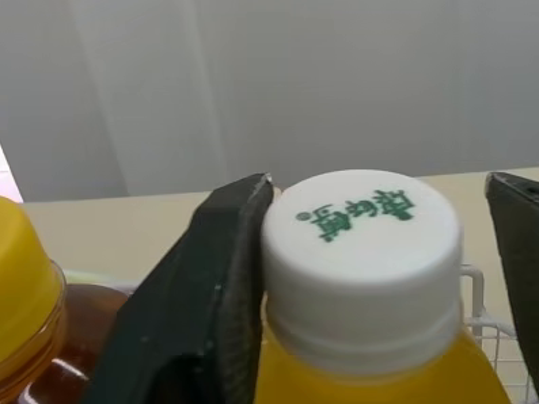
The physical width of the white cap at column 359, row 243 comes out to 0.028 m.
